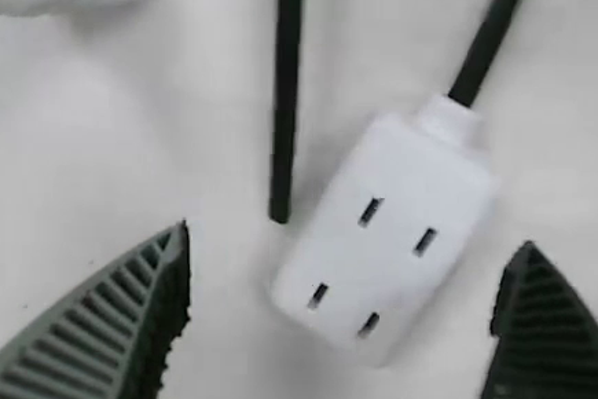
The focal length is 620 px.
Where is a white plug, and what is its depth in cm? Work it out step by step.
Pixel: (397, 215)
Edges: (324, 336), (463, 107)
Size in pixels = √((463 - 324)² + (336 - 107)²) = 268 px
Actual size ≈ 5.8 cm
Distance = focal length · actual size / size in pixels = 620 · 5.8 / 268 = 13.4 cm
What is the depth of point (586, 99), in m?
0.118
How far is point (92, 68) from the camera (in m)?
0.137
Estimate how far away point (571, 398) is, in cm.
8.5
